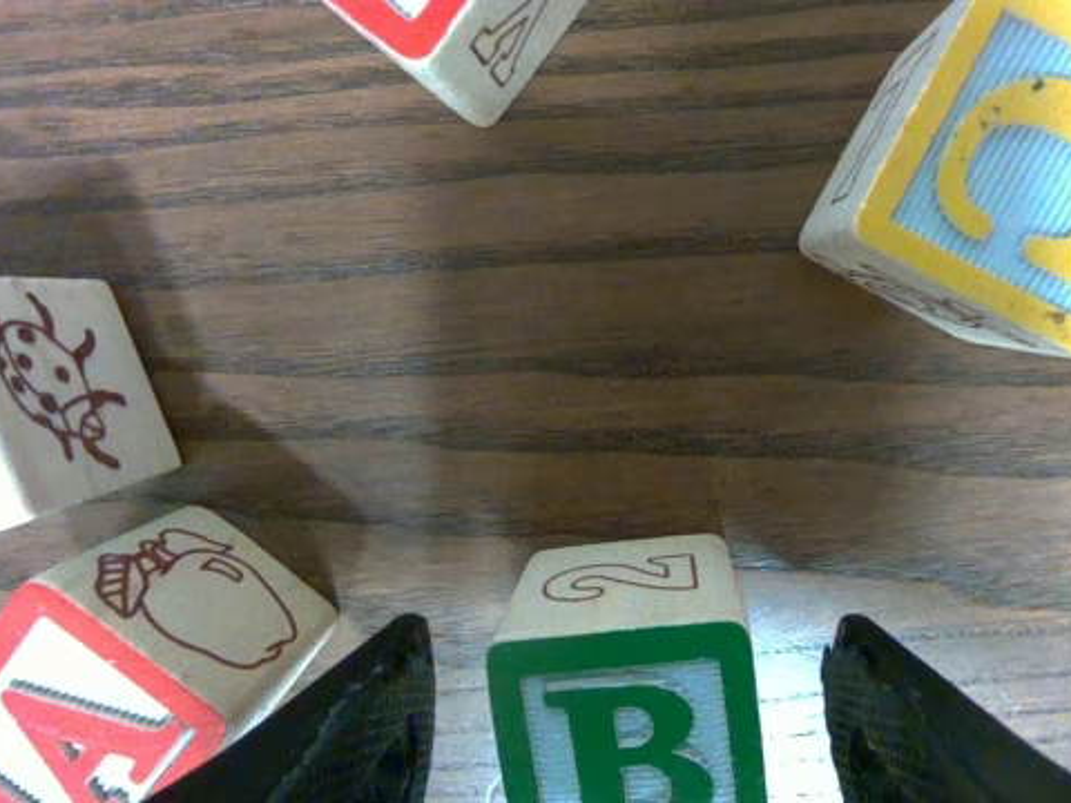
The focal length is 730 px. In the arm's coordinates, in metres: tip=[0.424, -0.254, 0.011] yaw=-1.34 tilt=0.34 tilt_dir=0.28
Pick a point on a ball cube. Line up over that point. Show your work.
Ball cube: at (621, 654)
Where the gripper would land: (617, 658)
Offset right in the picture ≈ 0.001 m
Offset up in the picture ≈ 0.008 m
Picture right, in the arm's axes = (cos(yaw), sin(yaw)) = (cos(-1.34), sin(-1.34)) = (0.229, -0.973)
Picture up, in the arm's axes = (-sin(yaw), cos(yaw)) = (0.973, 0.229)
Move = offset right × picture right + offset up × picture up = 0.001 × (0.229, -0.973) + 0.008 × (0.973, 0.229) = (0.008, 0.001) m
Goal = tip + move = (0.424, -0.254) + (0.008, 0.001) = (0.432, -0.253) m
Length of the move = √(0.008² + 0.001²) = 0.008 m
Lined up to begin with (within 0.02 m)? 0.008 < 0.02, so yes
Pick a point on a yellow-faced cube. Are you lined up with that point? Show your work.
Yellow-faced cube: at (1052, 130)
Where the gripper would land: (617, 658)
Offset right in the picture ≈ 0.044 m
Offset up in the picture ≈ 0.064 m
Picture right, in the arm's axes = (cos(yaw), sin(yaw)) = (cos(-1.34), sin(-1.34)) = (0.229, -0.973)
Picture up, in the arm's axes = (-sin(yaw), cos(yaw)) = (0.973, 0.229)
Move = offset right × picture right + offset up × picture up = 0.044 × (0.229, -0.973) + 0.064 × (0.973, 0.229) = (0.072, -0.028) m
Goal = tip + move = (0.424, -0.254) + (0.072, -0.028) = (0.496, -0.282) m
Length of the move = √(0.072² + (-0.028)²) = 0.077 m
Lined up (within 0.02 m)? 0.077 ≥ 0.02, so no
